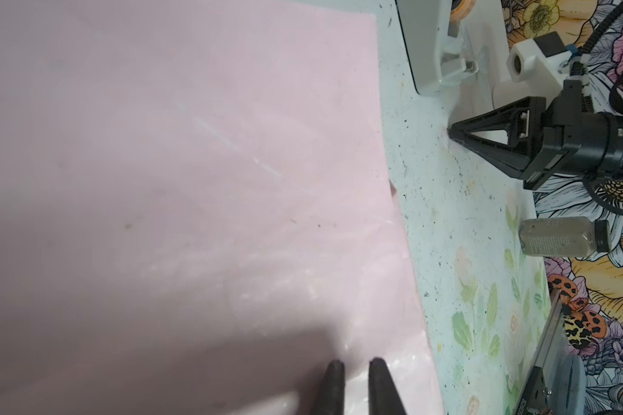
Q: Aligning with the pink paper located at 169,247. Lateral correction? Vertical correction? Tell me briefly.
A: That's 37 millimeters to the left and 53 millimeters up.
